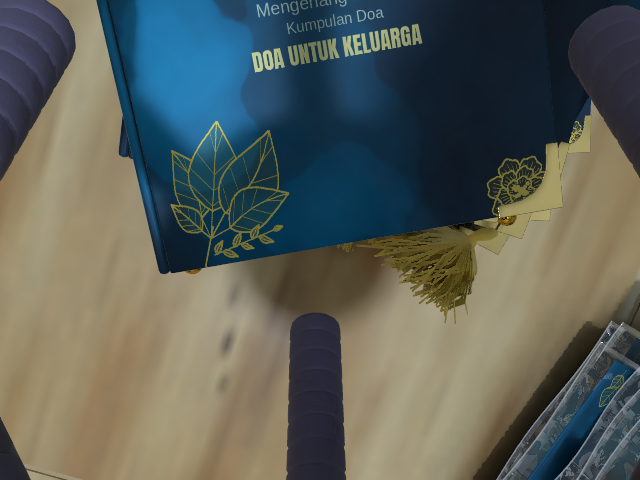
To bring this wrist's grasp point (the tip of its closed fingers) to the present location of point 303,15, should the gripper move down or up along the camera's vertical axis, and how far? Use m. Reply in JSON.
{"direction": "up", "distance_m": 0.038}

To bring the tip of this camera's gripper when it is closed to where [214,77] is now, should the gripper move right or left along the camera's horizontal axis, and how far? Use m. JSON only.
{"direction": "left", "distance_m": 0.026}

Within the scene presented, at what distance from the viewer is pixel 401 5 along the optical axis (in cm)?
14.9

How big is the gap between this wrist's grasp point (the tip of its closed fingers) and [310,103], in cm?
3.0

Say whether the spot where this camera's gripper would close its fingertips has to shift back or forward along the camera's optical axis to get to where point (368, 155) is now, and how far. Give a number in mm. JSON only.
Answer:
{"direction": "forward", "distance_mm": 27}

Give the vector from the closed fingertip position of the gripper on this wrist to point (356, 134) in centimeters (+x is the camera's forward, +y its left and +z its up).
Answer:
(2.6, -0.9, 1.0)

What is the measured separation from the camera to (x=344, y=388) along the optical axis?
34.9 centimetres

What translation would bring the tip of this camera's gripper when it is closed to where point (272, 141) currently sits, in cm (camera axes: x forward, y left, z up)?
(2.6, 1.2, 0.8)

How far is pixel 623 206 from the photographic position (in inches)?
13.12

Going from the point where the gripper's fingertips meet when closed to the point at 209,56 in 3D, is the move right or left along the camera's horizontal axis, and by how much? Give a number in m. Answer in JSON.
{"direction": "left", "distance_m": 0.027}

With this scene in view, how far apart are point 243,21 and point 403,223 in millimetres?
65

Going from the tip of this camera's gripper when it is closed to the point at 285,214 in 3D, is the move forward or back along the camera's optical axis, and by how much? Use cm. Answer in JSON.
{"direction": "forward", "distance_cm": 2.9}

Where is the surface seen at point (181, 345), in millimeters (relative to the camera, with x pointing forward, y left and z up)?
(341, 78, -59)

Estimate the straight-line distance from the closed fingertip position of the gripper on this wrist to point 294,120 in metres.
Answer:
0.029

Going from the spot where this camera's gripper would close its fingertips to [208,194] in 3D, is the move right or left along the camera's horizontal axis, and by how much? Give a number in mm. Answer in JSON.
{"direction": "left", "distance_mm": 29}

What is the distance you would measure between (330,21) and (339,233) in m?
0.053

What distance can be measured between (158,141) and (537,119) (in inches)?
3.80

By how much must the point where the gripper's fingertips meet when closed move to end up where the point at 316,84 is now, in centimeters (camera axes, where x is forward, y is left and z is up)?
(2.3, 0.1, 2.2)

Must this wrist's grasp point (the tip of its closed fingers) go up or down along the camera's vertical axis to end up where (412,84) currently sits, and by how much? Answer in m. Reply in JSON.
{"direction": "up", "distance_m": 0.022}

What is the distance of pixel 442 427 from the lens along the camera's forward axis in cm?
35.6
